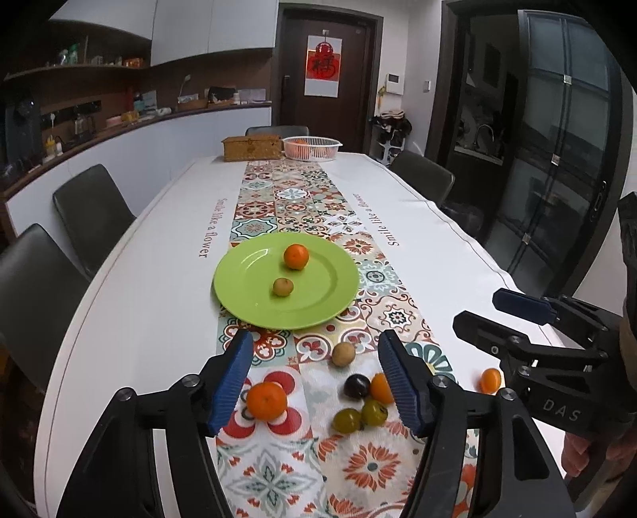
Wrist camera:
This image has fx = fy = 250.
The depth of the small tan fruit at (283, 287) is 34 cm.
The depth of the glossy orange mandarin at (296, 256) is 39 cm.
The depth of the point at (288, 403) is 23 cm.
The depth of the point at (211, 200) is 62 cm.
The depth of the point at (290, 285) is 35 cm.
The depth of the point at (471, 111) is 192 cm.
